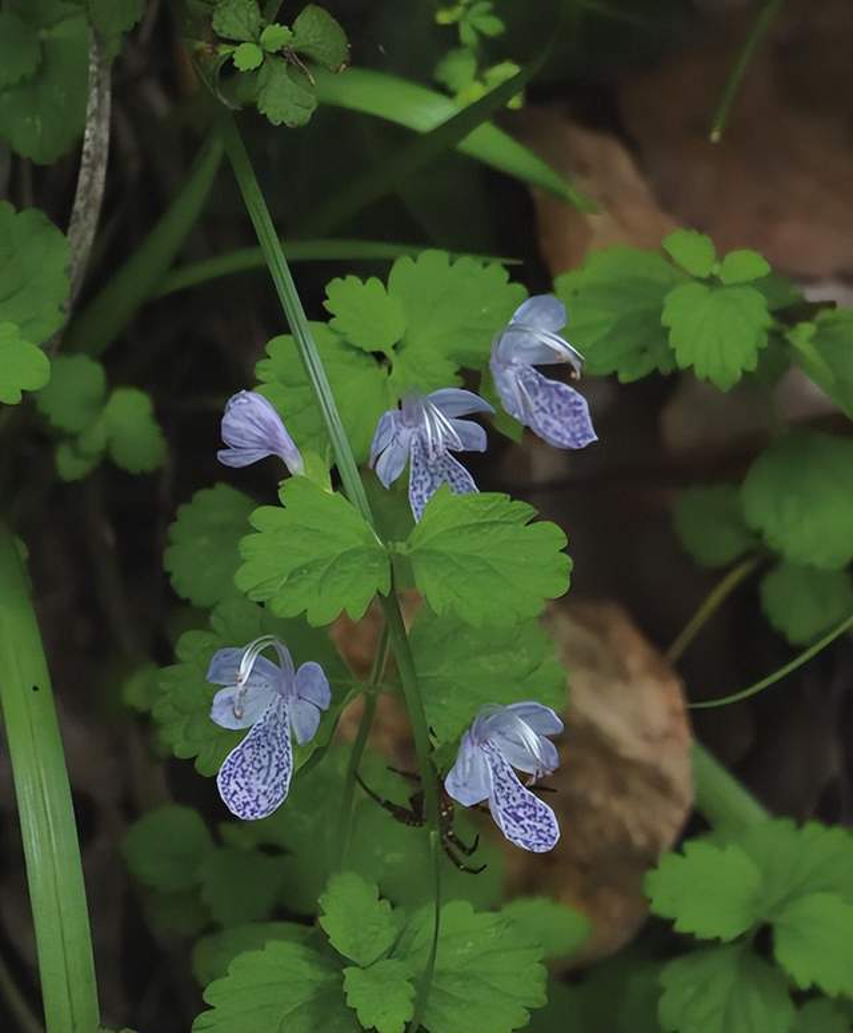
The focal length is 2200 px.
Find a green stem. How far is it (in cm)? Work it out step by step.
Pixel: (361, 743)
Edge pixels: (337, 865), (385, 625)
Apparent size = sqrt((385 - 337)^2 + (865 - 625)^2) = 245 px
Real size: about 2.9 cm
Distance from the camera = focal length * real size / apparent size = 2200 * 2.9 / 245 = 26.0 cm
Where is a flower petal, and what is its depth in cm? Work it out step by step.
Pixel: (259, 767)
Edge pixels: (240, 817), (284, 699)
Apparent size = sqrt((284 - 240)^2 + (817 - 699)^2) = 126 px
Real size: about 1.4 cm
Distance from the camera = focal length * real size / apparent size = 2200 * 1.4 / 126 = 24.4 cm
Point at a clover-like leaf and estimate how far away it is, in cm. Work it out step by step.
Pixel: (487, 559)
Edge pixels: (408, 539), (568, 580)
Apparent size = sqrt((568 - 408)^2 + (580 - 539)^2) = 165 px
Real size: about 1.8 cm
Distance from the camera = focal length * real size / apparent size = 2200 * 1.8 / 165 = 24.0 cm
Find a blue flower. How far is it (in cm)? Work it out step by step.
Pixel: (265, 721)
Edge pixels: (252, 820), (273, 636)
Apparent size = sqrt((273 - 252)^2 + (820 - 636)^2) = 185 px
Real size: about 2.1 cm
Distance from the camera = focal length * real size / apparent size = 2200 * 2.1 / 185 = 25.0 cm
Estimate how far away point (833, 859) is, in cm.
30.4
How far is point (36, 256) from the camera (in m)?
0.28
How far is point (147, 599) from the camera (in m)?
0.35
